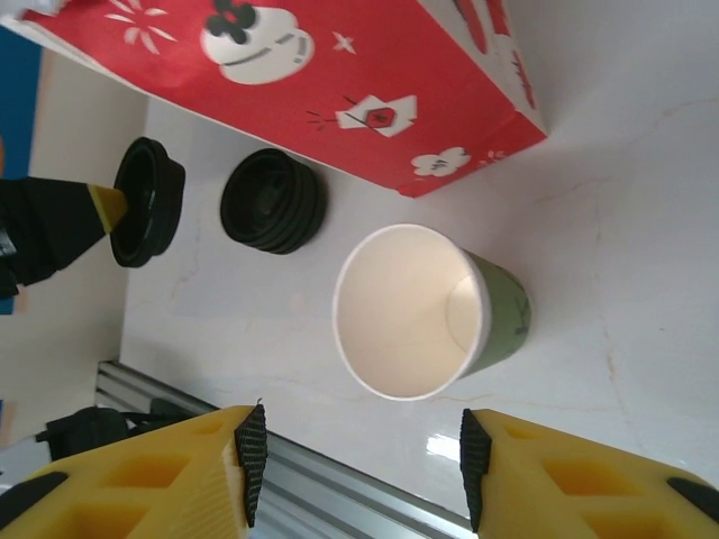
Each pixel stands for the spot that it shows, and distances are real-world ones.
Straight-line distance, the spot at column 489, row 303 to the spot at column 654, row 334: 109 millimetres.
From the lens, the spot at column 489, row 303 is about 204 millimetres away.
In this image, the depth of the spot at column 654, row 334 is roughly 239 millimetres.
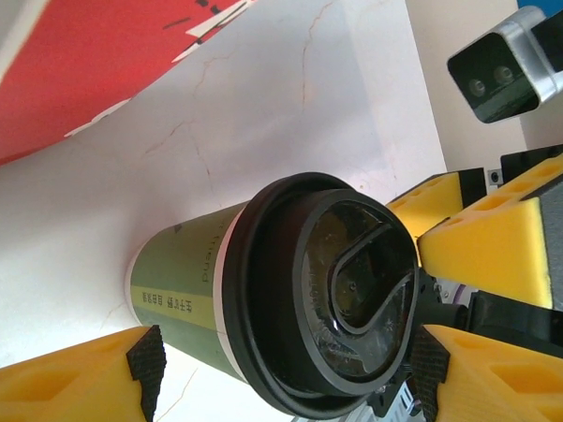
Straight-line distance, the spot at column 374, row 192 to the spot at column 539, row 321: 188 millimetres.
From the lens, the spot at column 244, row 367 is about 110 millimetres away.
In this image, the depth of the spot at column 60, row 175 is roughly 177 millimetres.
